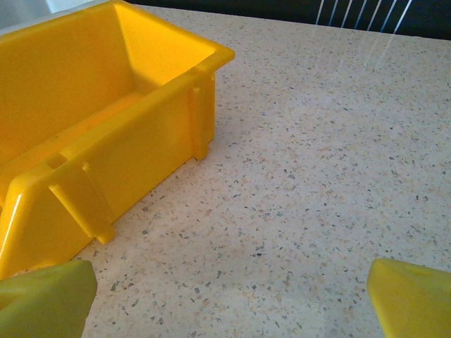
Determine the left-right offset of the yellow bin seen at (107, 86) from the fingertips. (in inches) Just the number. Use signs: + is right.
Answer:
-4.2
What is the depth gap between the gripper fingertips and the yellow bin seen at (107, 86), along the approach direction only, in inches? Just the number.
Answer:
7.1
